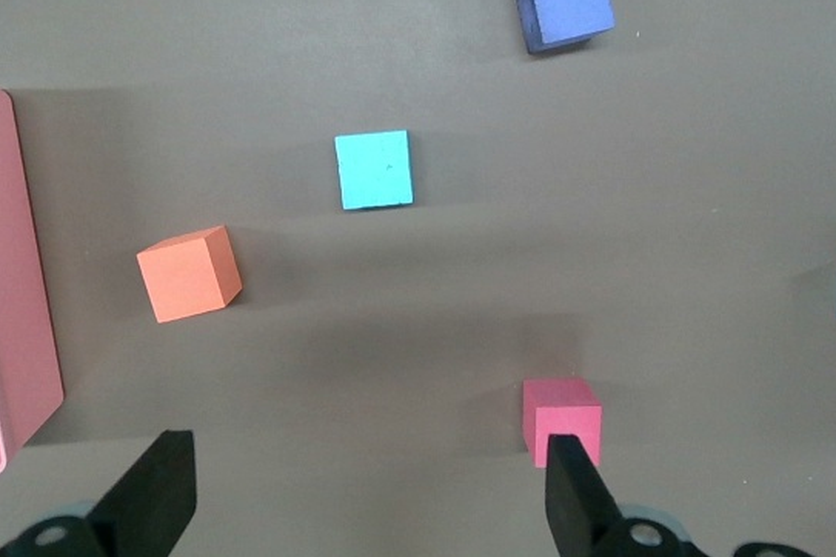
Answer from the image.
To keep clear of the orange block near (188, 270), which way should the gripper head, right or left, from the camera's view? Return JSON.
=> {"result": "right"}
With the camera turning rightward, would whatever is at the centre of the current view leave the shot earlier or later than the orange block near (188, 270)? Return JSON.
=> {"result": "later"}
